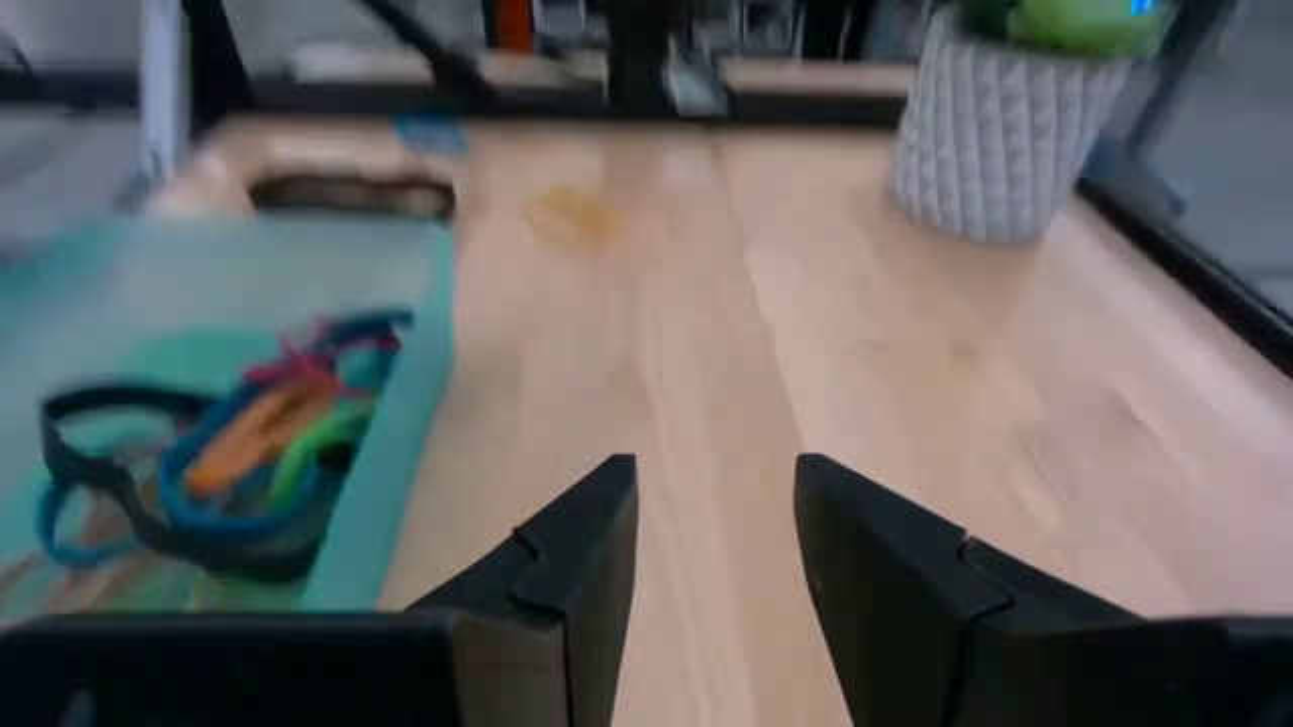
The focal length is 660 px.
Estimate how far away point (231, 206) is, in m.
0.460
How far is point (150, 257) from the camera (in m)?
0.337
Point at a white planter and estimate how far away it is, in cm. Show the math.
Pixel: (1007, 108)
Edge pixels: (972, 240), (1029, 52)
Apparent size = √((1029 - 972)² + (240 - 52)²) = 196 px
Physical size ≈ 12.5 cm
Distance = focal length · physical size / apparent size = 660 · 12.5 / 196 = 42.1 cm
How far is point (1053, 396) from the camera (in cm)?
35.5
